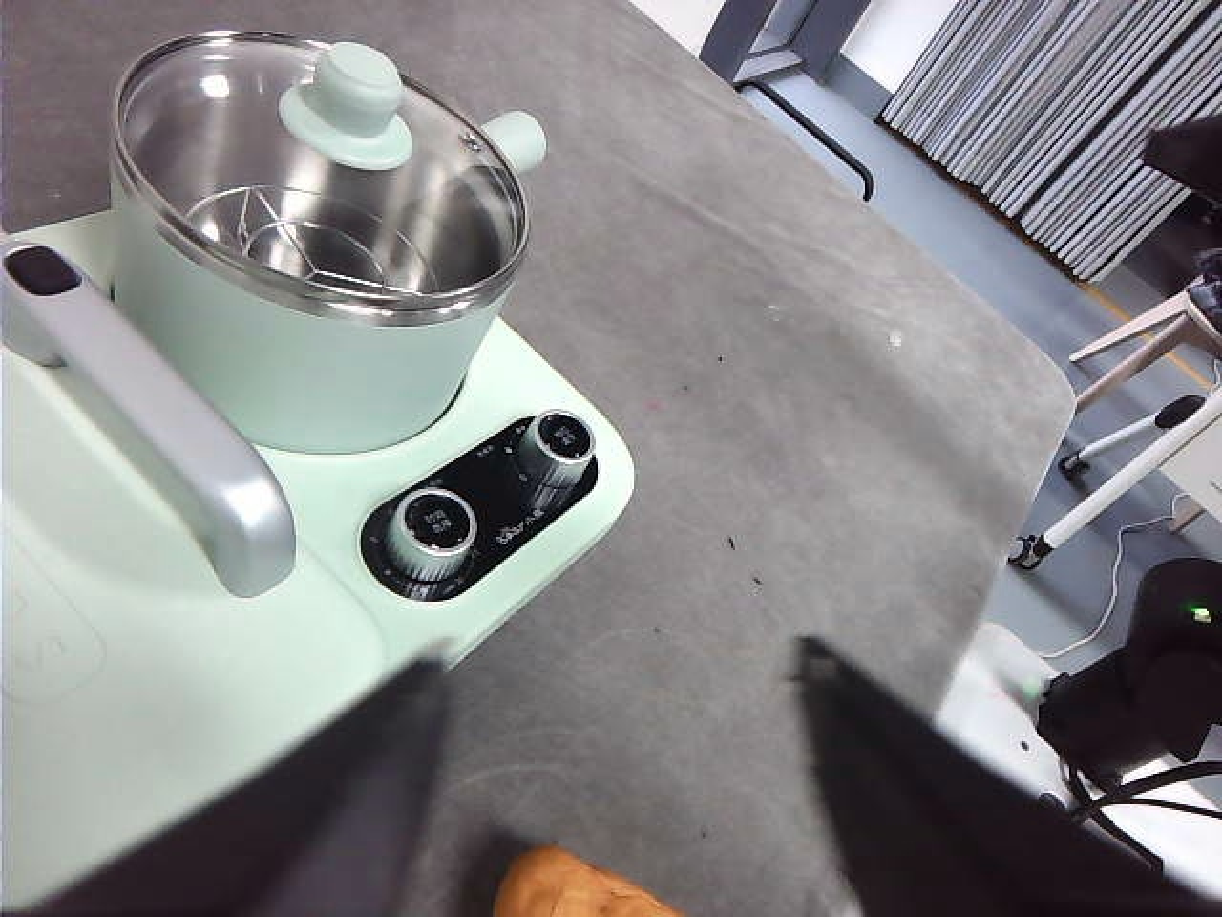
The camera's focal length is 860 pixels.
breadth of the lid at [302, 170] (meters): 0.099
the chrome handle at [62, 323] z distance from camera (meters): 0.274
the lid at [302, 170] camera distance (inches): 14.0
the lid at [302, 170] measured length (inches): 6.1
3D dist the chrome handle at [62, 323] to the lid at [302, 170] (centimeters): 12.0
